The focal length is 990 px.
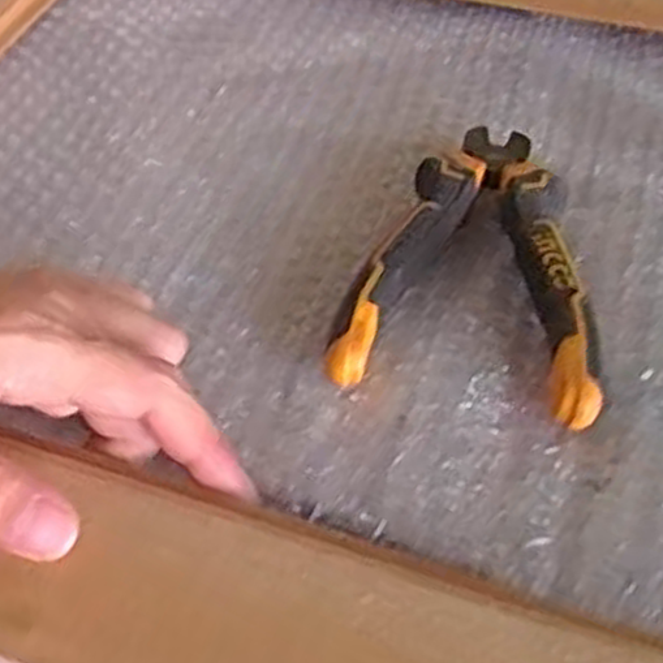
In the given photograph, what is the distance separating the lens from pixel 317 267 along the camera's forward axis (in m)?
0.368

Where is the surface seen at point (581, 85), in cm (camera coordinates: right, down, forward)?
(11.1, -11.0, 44.8)

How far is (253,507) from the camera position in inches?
11.29

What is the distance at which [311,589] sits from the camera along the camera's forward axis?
265 mm

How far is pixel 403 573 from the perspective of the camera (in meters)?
0.271

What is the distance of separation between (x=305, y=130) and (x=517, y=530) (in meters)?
0.208

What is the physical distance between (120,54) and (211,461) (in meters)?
0.245

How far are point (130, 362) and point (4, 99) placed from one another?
20.4cm

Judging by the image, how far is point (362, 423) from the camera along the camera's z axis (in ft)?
1.046

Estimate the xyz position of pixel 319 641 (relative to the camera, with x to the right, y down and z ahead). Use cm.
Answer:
(-0.3, 8.0, 25.6)

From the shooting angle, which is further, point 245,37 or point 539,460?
point 245,37

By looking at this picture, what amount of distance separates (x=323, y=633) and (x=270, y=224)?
176 millimetres

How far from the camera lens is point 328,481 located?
30.4 centimetres

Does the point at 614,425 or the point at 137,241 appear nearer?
the point at 614,425

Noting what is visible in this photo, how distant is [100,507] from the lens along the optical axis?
11.01 inches

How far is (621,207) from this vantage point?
394 mm

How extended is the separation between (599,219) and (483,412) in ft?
0.364

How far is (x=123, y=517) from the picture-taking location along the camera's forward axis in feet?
0.914

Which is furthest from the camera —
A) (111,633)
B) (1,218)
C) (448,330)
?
(1,218)

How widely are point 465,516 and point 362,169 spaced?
6.68 inches

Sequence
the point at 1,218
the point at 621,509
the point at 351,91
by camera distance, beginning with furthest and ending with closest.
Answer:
the point at 351,91, the point at 1,218, the point at 621,509

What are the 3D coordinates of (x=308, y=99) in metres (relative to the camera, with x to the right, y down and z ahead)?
(-0.011, -0.104, 0.442)

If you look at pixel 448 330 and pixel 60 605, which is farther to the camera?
pixel 448 330
